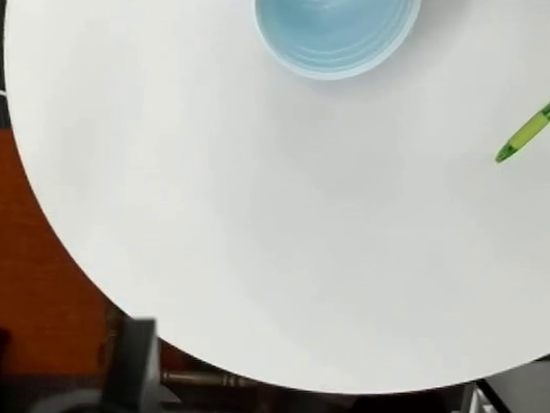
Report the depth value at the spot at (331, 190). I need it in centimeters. 63.7 cm.
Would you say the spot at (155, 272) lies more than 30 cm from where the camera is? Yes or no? yes
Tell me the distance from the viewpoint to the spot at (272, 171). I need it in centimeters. Somewhere near 62.6 cm.
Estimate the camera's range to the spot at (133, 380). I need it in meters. 0.128 m, roughly.
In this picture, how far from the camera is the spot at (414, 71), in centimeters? Looks like 59.1 cm.
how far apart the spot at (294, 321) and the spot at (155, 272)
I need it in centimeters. The distance is about 13.8 cm.
